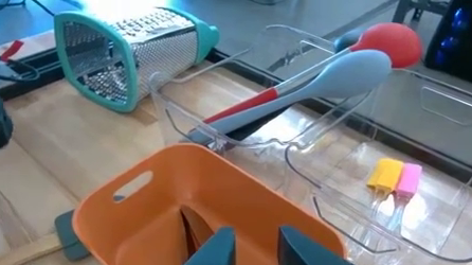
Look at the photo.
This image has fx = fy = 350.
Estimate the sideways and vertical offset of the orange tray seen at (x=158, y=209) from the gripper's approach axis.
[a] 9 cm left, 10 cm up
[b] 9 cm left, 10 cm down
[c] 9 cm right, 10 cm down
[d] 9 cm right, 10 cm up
[b]
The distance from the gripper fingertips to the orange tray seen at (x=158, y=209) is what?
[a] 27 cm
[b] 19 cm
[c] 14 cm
[a]
